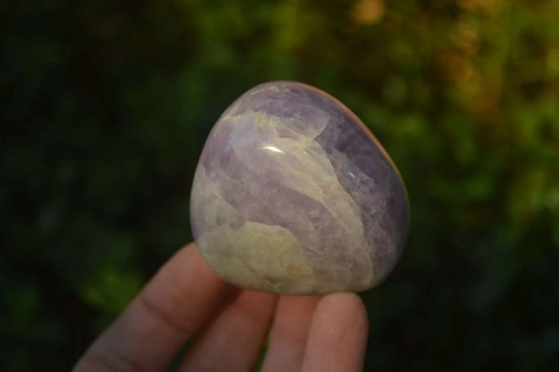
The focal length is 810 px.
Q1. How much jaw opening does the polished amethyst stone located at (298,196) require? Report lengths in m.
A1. Around 0.064 m, I'd say.

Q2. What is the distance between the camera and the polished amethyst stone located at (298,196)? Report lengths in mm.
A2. Depth: 223 mm.

